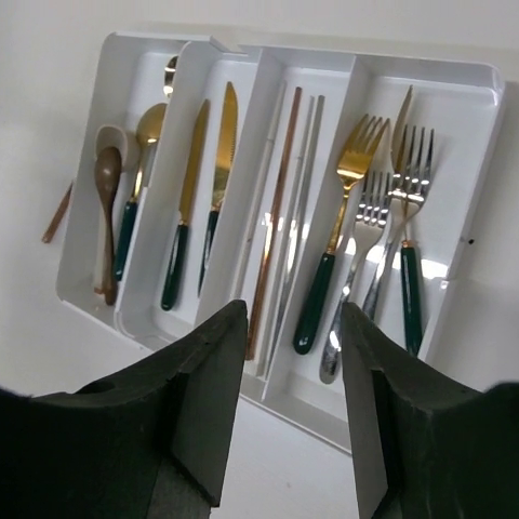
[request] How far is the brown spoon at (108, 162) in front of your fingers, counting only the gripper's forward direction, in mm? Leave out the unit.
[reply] 248
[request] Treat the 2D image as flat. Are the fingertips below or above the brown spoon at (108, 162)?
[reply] below
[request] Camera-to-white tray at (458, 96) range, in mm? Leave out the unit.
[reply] 290
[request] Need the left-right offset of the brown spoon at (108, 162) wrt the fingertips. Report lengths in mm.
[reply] left by 189
